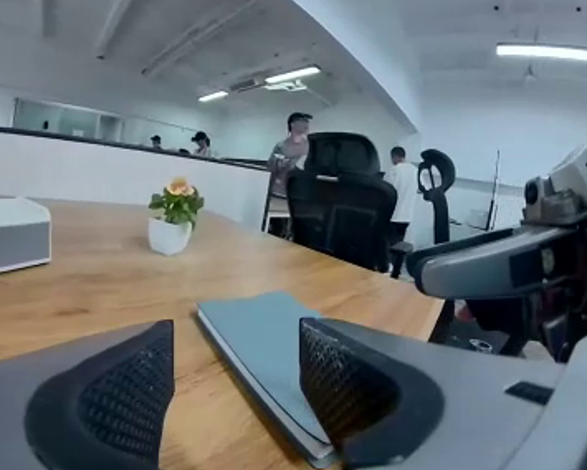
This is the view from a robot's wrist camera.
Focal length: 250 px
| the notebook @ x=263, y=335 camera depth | 28 centimetres |
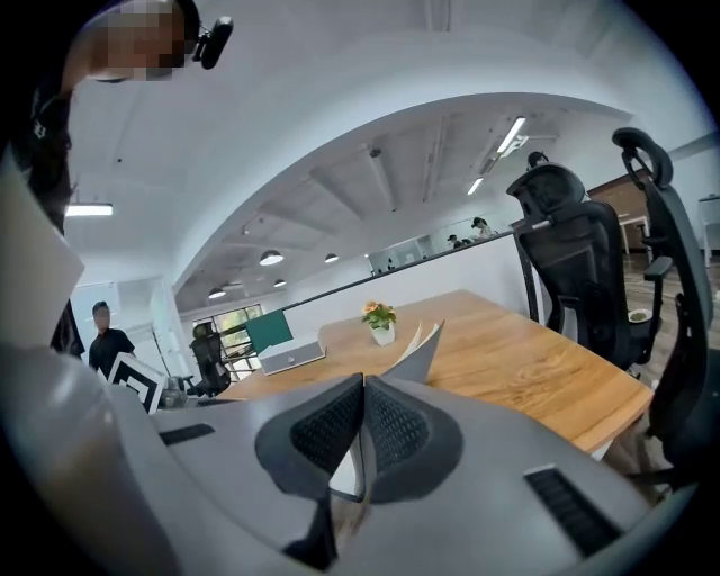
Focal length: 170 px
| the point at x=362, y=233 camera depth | 589 centimetres |
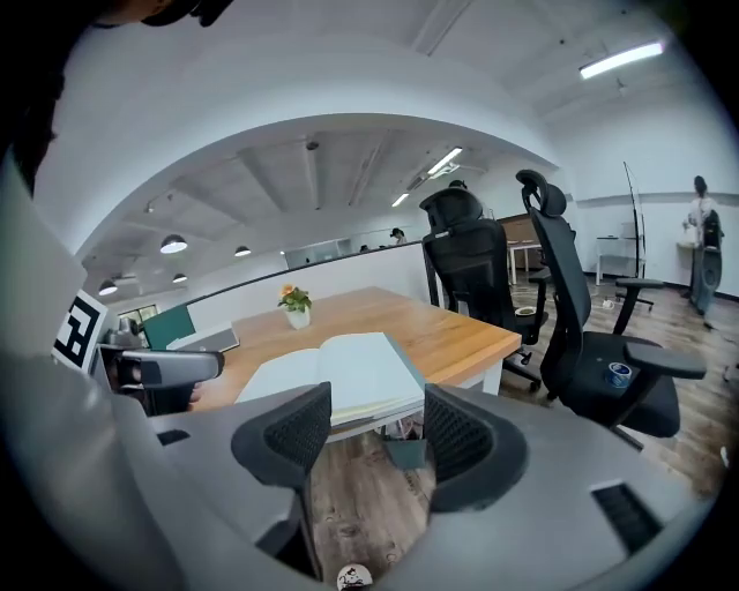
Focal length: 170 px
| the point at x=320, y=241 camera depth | 546 centimetres |
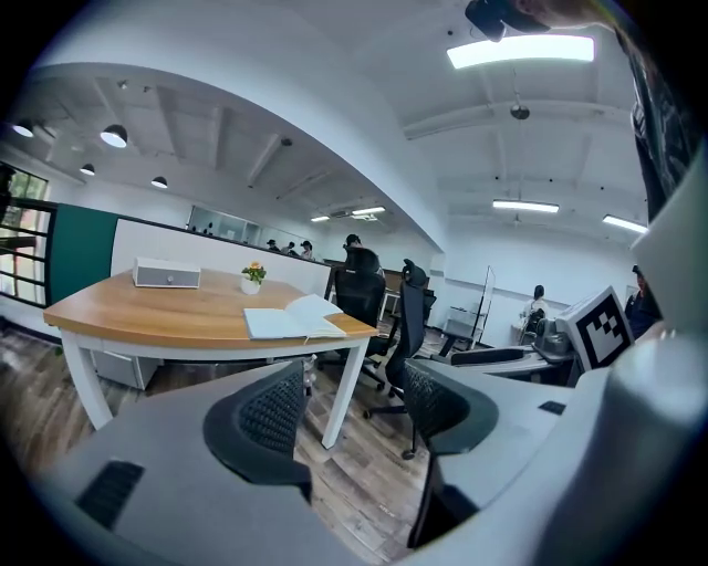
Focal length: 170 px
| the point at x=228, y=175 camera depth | 408 centimetres |
